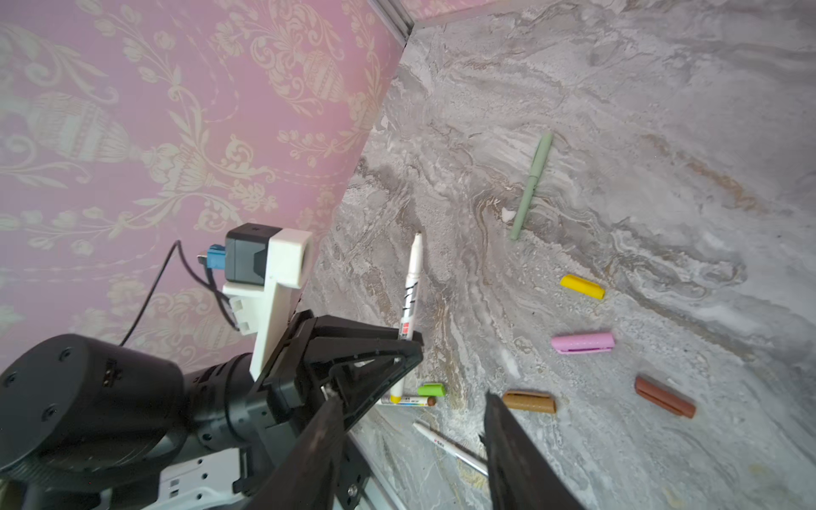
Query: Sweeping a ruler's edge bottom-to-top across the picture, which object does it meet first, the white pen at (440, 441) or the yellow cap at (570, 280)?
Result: The white pen.
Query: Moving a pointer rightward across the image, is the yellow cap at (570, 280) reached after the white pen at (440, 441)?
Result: Yes.
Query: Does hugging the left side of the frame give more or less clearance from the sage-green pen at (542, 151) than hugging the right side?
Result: More.
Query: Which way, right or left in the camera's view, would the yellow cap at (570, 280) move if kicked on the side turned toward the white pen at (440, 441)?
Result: Right.
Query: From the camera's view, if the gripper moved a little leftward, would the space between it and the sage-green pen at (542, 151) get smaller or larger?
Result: Larger.
